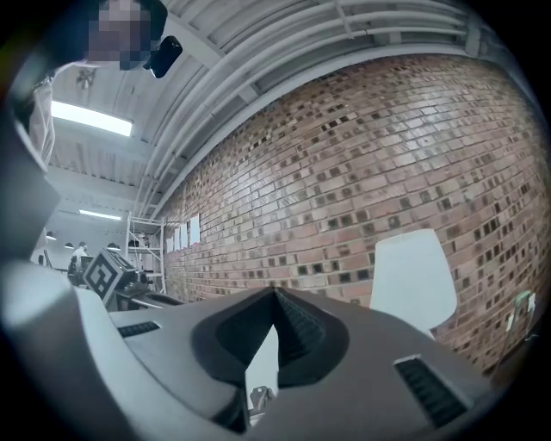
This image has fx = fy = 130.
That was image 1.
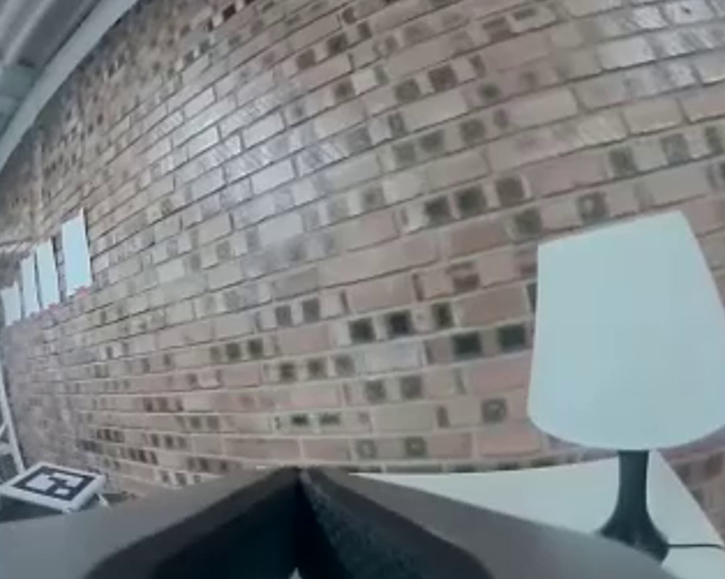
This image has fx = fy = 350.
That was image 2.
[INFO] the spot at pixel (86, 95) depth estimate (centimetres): 96.5
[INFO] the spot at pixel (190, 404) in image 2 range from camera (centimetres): 81.6
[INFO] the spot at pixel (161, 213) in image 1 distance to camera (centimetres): 210.4
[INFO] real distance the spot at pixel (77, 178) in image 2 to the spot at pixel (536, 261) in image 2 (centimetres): 143.4
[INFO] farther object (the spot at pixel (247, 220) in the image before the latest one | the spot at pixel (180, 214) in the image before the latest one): spot at pixel (180, 214) in the image before the latest one
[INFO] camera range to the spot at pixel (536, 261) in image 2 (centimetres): 55.3
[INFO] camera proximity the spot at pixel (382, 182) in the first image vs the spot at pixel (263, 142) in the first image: spot at pixel (382, 182) in the first image
